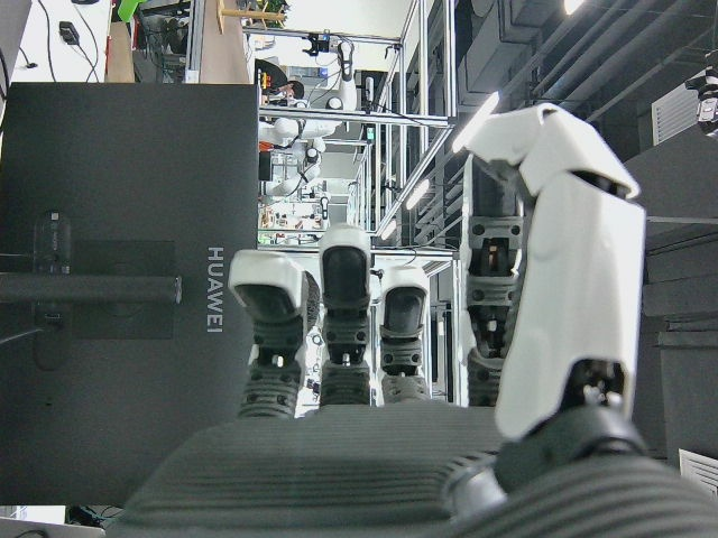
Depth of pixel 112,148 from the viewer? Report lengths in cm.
64.5
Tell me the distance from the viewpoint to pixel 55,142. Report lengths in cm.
64.2
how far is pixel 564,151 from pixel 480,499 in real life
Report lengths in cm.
7.4
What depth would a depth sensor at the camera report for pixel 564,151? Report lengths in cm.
11.3
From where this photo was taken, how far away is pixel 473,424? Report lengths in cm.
12.2
